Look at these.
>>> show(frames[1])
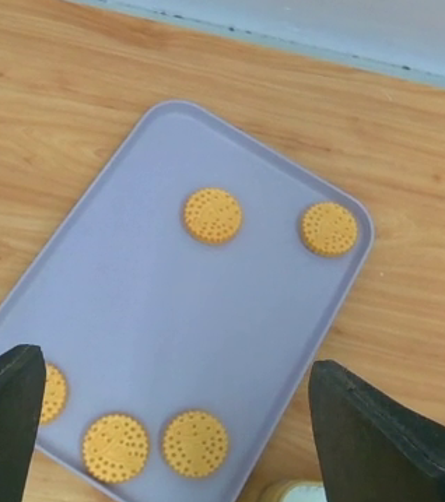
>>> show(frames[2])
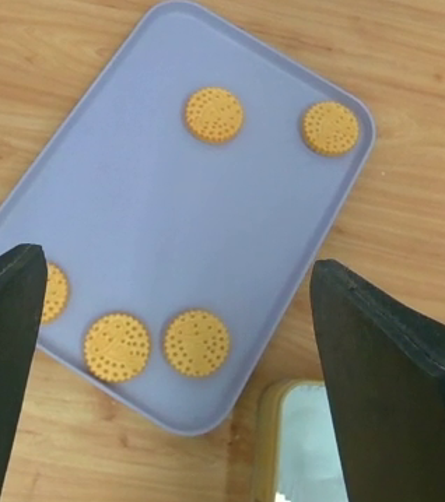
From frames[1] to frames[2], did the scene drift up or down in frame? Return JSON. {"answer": "up"}
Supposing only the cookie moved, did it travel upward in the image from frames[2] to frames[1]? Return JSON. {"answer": "no"}
